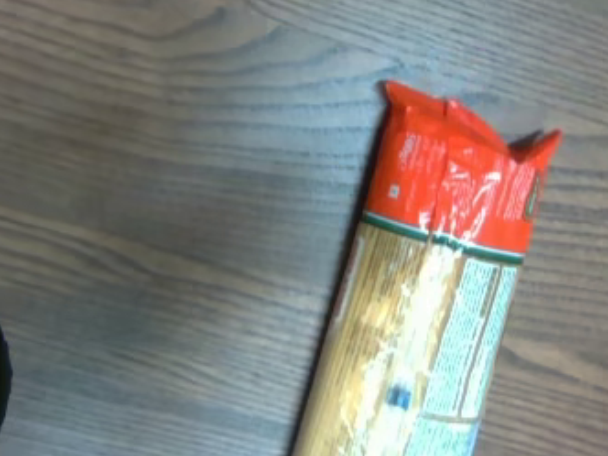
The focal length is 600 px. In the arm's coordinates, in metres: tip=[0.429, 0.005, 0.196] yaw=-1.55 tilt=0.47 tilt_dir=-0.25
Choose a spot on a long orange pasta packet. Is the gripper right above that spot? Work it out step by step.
Long orange pasta packet: at (453, 196)
Where the gripper would land: (252, 211)
Gap right in the image ≈ 0.090 m
Gap up in the image ≈ 0.010 m
Image right, in the arm's axes = (cos(yaw), sin(yaw)) = (cos(-1.55), sin(-1.55)) = (0.021, -1.000)
Image up, in the arm's axes = (-sin(yaw), cos(yaw)) = (1.000, 0.021)
Move = gap right × image right + gap up × image up = 0.090 × (0.021, -1.000) + 0.010 × (1.000, 0.021) = (0.012, -0.090) m
Goal = tip + move = (0.429, 0.005) + (0.012, -0.090) = (0.441, -0.085) m
Distance to move = √(0.012² + (-0.090)²) = 0.091 m
Lined up (within 0.02 m)? 0.091 ≥ 0.02, so no
